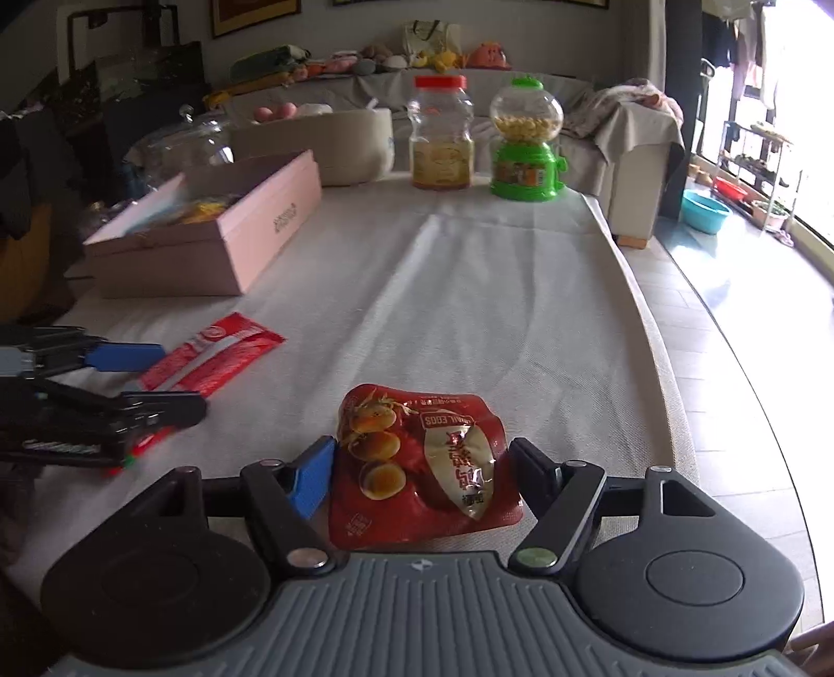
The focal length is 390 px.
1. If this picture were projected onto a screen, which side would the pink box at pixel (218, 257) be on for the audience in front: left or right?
left
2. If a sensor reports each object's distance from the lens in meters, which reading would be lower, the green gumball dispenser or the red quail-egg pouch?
the red quail-egg pouch
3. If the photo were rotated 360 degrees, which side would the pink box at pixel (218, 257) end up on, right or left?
left
